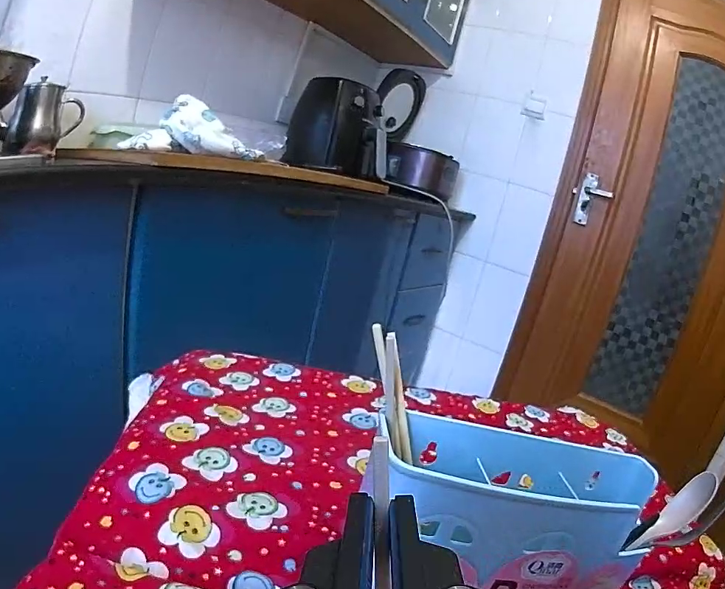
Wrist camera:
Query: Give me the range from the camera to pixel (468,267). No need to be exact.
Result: 63 inches
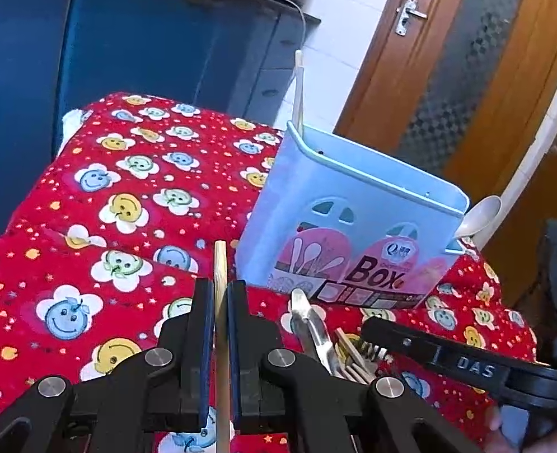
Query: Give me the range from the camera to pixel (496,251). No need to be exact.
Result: 51 inches
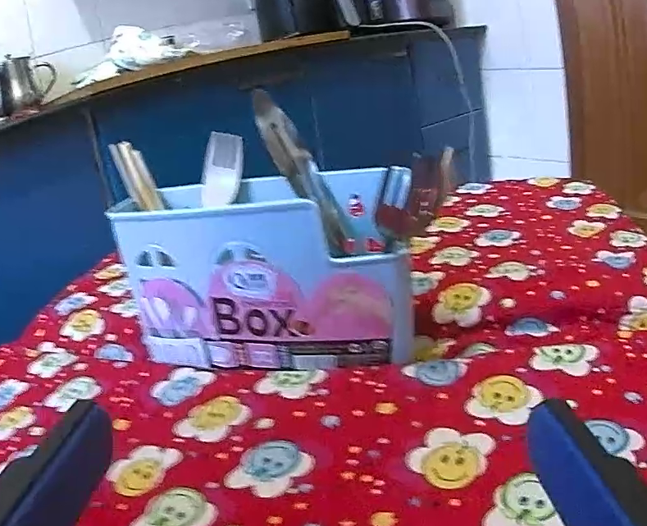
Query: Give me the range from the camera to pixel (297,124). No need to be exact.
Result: 40 inches
